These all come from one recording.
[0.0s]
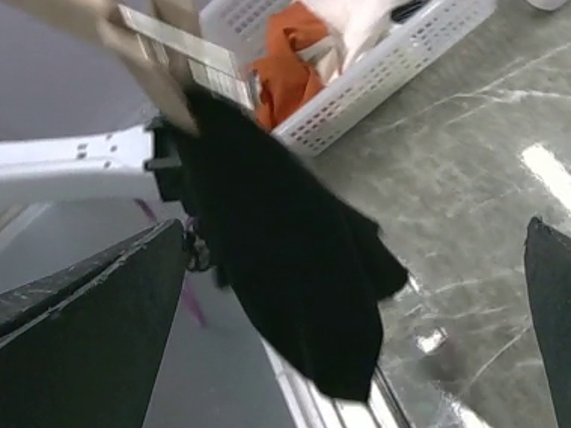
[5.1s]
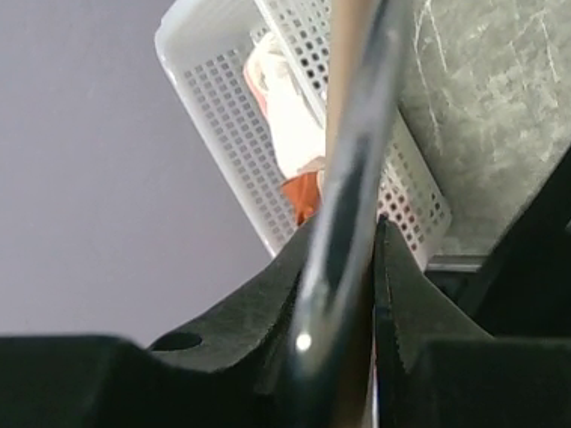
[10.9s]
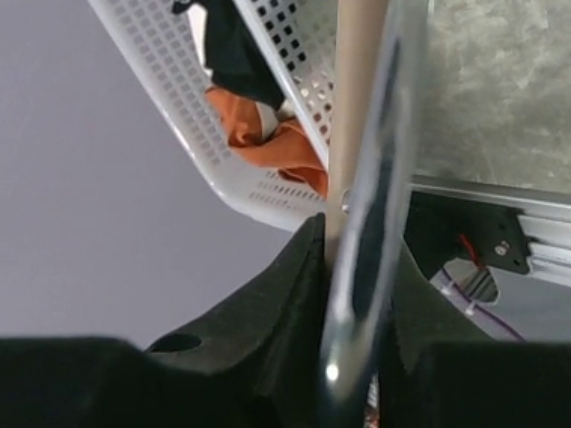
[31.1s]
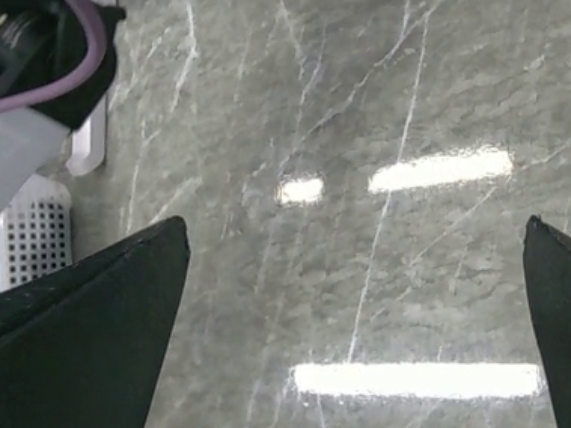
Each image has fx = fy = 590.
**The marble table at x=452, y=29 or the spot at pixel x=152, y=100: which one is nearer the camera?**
the marble table at x=452, y=29

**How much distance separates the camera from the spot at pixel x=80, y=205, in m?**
~0.704 m

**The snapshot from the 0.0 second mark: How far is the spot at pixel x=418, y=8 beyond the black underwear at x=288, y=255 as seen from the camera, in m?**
~0.393 m

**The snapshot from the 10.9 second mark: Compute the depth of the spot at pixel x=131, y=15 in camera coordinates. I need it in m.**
~0.580 m

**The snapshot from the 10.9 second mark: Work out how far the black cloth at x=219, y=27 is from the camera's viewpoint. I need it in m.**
~0.455 m

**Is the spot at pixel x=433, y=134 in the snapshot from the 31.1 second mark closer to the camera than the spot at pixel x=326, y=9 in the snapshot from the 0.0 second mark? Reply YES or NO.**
YES

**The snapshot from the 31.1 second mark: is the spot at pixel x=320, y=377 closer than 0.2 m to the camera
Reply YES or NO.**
NO

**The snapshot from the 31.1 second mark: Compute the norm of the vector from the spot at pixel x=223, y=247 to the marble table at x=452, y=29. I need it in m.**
~0.295 m

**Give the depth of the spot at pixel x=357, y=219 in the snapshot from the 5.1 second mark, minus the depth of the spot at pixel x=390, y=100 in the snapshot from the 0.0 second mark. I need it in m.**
-0.554 m

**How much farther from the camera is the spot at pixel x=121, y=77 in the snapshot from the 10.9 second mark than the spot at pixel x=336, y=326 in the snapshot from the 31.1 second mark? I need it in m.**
0.163 m

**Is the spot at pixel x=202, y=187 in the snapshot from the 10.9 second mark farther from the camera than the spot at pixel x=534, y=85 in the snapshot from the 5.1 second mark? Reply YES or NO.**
YES

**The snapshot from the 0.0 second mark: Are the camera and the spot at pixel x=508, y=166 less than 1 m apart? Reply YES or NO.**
YES

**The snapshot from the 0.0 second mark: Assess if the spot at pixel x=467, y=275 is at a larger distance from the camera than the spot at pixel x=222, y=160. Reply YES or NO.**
YES

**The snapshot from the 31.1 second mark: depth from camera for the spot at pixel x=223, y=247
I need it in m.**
~0.588 m

